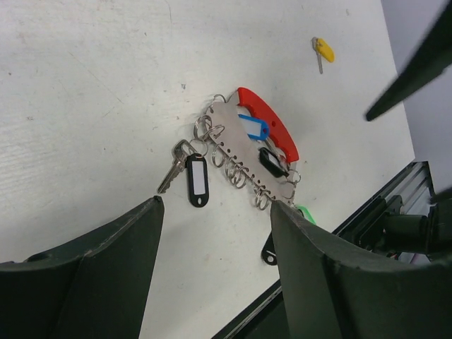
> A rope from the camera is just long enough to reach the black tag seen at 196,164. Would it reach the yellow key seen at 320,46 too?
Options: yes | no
no
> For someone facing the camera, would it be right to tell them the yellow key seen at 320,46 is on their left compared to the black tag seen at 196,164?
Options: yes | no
yes
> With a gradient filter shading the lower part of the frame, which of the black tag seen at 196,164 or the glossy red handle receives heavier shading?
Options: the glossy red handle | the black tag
the black tag
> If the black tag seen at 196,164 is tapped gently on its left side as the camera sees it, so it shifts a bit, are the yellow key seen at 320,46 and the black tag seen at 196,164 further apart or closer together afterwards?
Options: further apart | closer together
closer together
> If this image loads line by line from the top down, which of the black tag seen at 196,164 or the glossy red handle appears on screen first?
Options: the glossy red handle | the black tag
the glossy red handle
